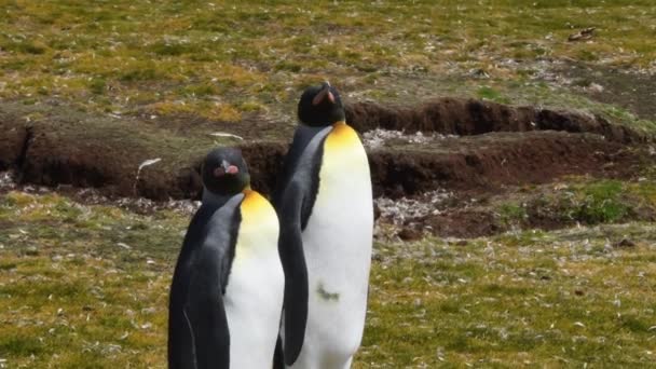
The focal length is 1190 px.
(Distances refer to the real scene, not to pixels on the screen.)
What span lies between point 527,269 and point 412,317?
3.35 metres

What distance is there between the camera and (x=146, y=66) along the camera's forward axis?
31.0 meters

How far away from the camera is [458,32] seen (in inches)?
1474

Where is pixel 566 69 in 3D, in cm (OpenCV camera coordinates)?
(656, -316, 3278)

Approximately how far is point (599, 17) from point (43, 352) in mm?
31498

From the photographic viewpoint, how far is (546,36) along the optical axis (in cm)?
3750

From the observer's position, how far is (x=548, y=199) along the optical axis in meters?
22.2

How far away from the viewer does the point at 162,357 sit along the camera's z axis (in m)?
13.0

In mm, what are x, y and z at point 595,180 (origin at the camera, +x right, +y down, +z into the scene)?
(5250, -74, 23469)

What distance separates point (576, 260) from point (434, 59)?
50.9 ft

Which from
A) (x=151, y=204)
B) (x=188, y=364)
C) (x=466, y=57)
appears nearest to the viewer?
(x=188, y=364)

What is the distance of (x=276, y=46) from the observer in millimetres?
34344

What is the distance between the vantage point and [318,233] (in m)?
9.36

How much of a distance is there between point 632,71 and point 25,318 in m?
22.7

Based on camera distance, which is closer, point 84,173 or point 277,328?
point 277,328

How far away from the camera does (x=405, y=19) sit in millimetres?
39906

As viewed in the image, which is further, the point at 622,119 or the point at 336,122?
the point at 622,119

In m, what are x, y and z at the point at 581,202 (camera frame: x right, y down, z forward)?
(4.67, 0.33, 22.02)

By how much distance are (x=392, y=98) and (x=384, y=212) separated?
5404mm

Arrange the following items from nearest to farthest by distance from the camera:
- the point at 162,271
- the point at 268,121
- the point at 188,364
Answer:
1. the point at 188,364
2. the point at 162,271
3. the point at 268,121

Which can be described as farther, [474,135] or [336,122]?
[474,135]

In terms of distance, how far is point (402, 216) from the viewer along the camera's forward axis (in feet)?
72.5

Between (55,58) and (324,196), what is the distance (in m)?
24.2
